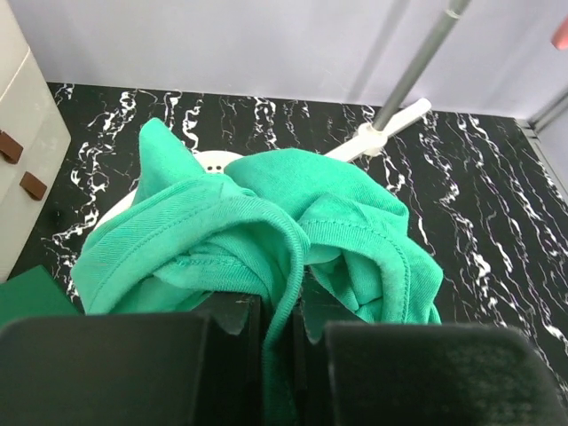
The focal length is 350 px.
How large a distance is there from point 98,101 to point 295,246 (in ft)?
1.99

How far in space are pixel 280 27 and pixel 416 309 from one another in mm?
534

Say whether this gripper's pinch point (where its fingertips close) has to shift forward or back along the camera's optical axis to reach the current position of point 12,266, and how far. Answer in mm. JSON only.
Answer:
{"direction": "forward", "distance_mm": 267}

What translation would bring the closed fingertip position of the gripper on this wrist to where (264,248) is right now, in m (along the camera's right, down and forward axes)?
(-0.005, -0.010, -0.044)

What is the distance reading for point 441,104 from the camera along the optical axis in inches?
29.27

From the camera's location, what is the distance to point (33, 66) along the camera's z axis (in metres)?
0.41

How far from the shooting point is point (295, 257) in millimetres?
98

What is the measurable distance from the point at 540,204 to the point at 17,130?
2.787 feet

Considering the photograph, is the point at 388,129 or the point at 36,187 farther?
the point at 388,129

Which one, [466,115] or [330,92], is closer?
[330,92]

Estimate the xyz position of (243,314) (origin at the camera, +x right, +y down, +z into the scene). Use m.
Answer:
(-0.010, 0.023, 0.080)

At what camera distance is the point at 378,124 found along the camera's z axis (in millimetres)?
598

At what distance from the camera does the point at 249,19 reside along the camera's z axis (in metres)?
0.52

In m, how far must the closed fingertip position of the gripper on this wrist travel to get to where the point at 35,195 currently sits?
0.42

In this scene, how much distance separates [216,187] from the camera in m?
0.10

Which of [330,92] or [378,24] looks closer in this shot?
[378,24]

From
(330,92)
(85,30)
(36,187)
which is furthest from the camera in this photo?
(330,92)

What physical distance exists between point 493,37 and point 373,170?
0.32 metres

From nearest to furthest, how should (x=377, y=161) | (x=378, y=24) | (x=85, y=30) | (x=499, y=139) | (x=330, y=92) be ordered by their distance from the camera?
(x=85, y=30) < (x=378, y=24) < (x=377, y=161) < (x=330, y=92) < (x=499, y=139)

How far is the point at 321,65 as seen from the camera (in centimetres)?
61.5

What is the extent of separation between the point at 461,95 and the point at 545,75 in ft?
0.57

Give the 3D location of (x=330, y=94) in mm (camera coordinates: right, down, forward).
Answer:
(89, -239, 678)

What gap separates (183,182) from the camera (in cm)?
10.7

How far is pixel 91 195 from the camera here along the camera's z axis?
0.49m

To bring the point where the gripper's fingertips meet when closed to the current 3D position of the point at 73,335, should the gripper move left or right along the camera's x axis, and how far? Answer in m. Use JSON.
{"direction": "left", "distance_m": 0.019}

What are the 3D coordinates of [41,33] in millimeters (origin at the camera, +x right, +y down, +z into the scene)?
(-357, -267, 500)

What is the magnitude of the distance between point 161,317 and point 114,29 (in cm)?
60.6
